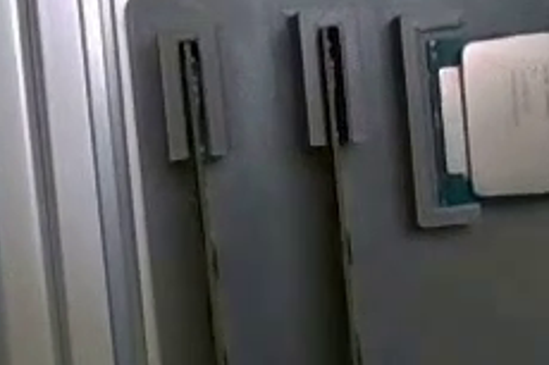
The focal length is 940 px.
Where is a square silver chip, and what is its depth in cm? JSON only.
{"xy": [538, 127], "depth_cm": 24.8}
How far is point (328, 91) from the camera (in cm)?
23.4
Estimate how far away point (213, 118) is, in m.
0.24
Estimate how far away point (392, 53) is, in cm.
26.0
